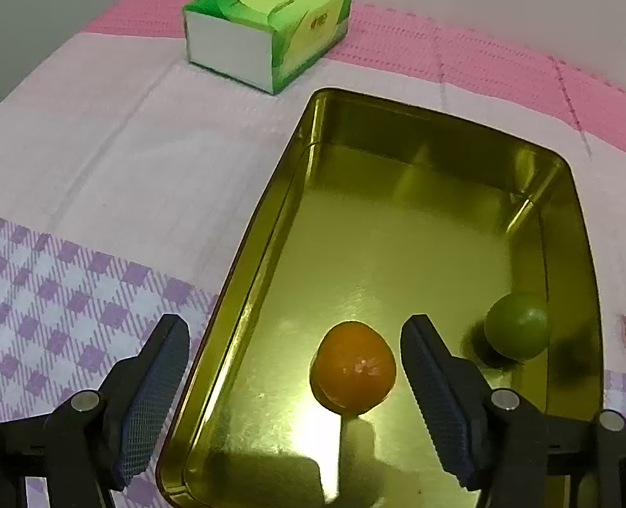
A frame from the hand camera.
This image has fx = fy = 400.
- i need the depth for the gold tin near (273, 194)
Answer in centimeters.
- 19.2 cm
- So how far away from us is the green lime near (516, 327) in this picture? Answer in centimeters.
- 17.7 cm
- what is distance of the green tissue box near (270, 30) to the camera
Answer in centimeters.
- 25.4 cm
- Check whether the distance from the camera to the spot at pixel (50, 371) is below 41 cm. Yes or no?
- Yes
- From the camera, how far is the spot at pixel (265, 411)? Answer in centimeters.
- 17.7 cm
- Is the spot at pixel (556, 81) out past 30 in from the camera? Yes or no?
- No
